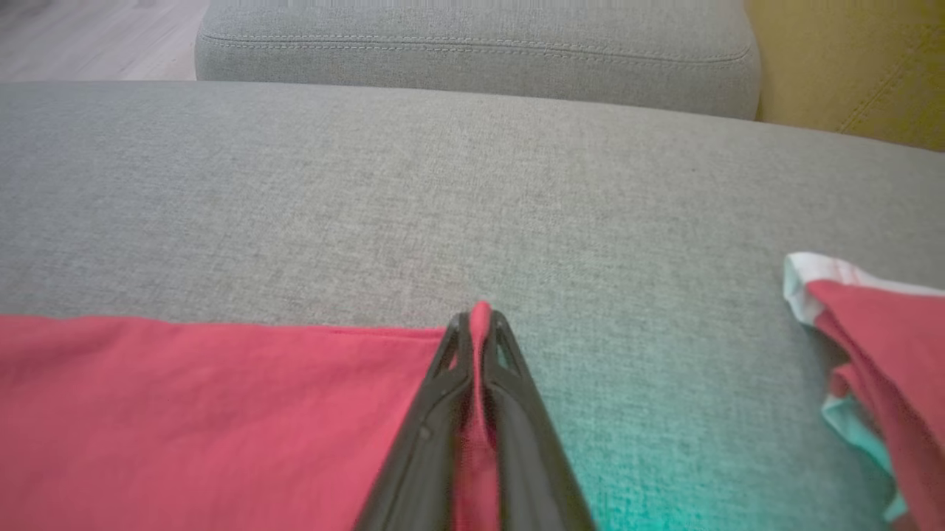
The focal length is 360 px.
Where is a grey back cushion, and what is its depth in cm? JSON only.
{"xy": [473, 45], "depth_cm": 28.5}
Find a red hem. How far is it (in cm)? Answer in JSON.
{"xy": [384, 332], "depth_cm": 10.5}
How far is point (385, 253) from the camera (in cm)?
12.4
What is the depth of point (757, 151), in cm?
16.6
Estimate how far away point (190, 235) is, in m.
0.130
